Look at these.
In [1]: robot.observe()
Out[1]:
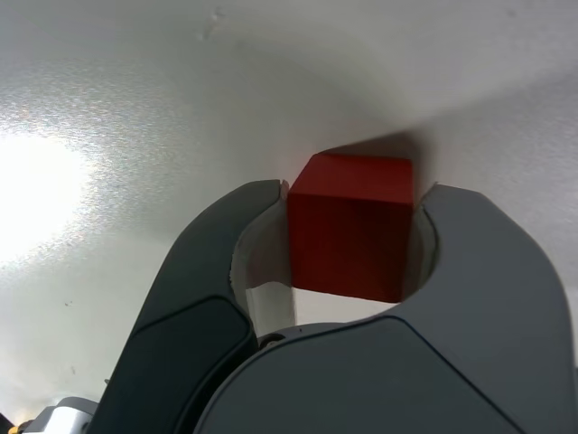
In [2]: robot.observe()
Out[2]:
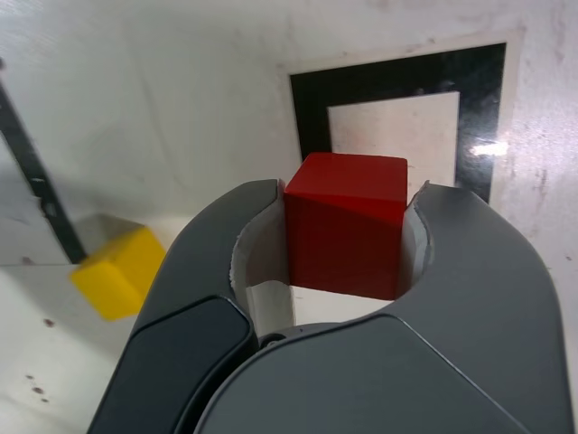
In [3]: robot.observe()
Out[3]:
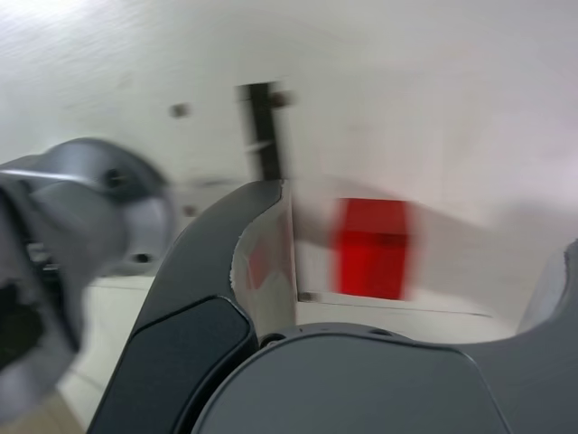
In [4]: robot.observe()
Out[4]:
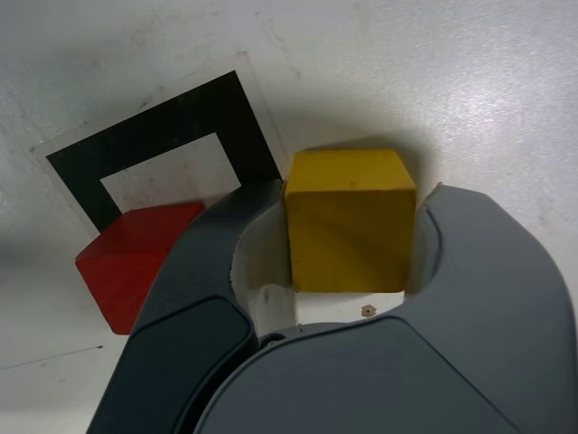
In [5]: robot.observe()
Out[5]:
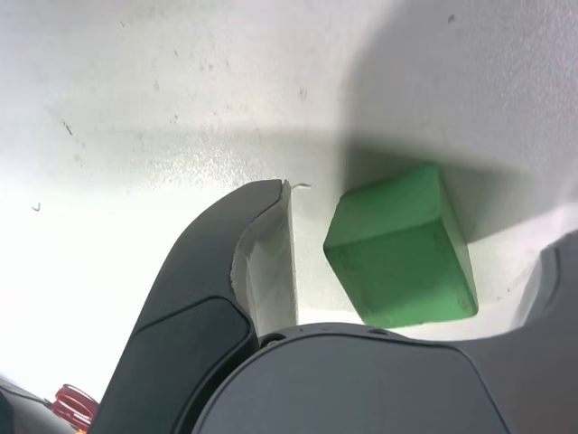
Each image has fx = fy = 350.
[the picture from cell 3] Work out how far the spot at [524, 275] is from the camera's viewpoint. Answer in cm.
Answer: 20.7
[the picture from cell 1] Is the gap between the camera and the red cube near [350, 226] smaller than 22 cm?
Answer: yes
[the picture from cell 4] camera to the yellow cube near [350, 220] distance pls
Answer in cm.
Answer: 10.8
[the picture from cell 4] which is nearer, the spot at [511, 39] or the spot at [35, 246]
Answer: spot at [511, 39]
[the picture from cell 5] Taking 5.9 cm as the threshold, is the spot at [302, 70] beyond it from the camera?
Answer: yes
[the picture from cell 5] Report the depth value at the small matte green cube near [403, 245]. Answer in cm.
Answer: 10.5
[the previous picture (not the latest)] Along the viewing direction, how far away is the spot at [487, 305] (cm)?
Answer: 6.3
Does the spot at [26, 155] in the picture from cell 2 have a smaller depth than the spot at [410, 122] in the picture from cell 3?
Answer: no
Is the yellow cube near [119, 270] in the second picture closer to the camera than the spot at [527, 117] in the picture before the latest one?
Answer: no
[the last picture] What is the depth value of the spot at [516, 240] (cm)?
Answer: 13.8
